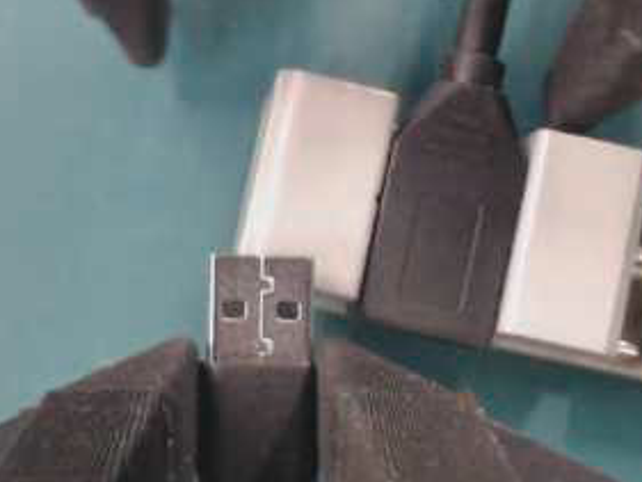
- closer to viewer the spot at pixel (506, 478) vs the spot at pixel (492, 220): The spot at pixel (506, 478).
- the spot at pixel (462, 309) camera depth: 17.3 cm.
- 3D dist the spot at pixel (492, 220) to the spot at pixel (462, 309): 1.1 cm.
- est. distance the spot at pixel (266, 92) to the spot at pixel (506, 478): 10.4 cm.
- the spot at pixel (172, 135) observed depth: 19.5 cm.
